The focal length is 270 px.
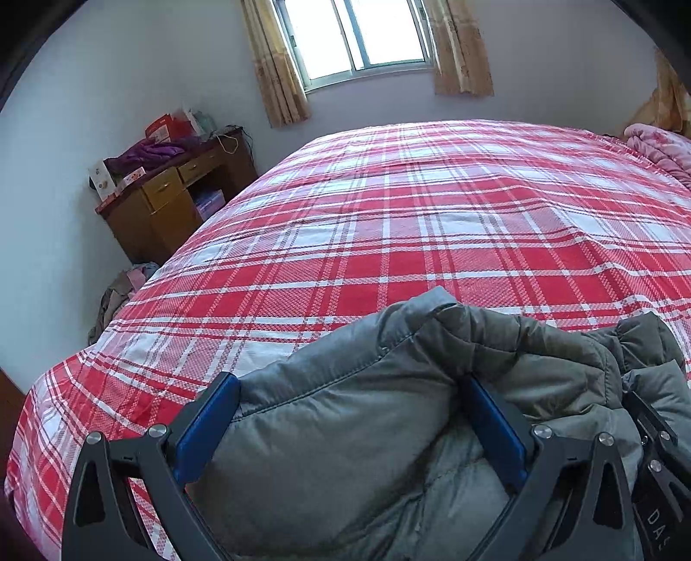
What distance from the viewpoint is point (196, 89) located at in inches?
56.36

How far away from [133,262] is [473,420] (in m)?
1.827

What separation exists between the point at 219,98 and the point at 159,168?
105.3 centimetres

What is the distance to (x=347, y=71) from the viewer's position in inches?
55.63

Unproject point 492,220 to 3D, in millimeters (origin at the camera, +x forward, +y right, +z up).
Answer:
(255, 162, 79)

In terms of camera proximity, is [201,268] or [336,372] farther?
[201,268]

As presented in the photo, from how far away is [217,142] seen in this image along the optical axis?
4.679 ft

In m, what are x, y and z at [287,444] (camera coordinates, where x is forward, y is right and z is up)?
(0.099, -0.025, -0.066)

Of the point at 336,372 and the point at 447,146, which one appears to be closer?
the point at 336,372

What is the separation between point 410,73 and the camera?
4.280 ft

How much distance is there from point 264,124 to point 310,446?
2.164m

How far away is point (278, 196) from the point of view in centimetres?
45.2

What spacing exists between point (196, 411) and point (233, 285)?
199 mm

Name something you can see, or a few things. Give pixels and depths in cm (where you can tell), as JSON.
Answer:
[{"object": "grey puffer jacket", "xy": [367, 423], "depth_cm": 10.1}, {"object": "window", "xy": [358, 39]}, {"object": "wooden desk", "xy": [172, 202], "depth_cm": 109.0}, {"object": "red plaid cover", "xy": [432, 225], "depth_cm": 27.0}]

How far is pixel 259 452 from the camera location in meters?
0.097

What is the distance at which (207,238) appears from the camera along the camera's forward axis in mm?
391

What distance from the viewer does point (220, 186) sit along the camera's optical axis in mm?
1625

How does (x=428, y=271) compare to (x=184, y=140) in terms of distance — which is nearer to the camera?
(x=428, y=271)
